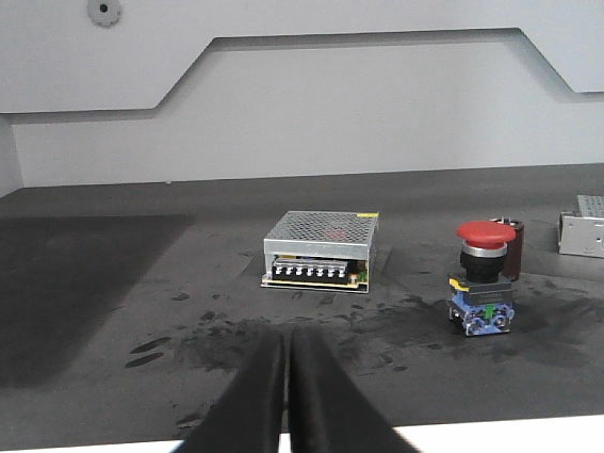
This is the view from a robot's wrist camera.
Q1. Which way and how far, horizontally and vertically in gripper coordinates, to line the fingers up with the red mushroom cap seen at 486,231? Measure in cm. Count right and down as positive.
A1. (+14.2, +6.3)

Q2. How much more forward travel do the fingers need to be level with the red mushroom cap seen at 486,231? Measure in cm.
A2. 23.9

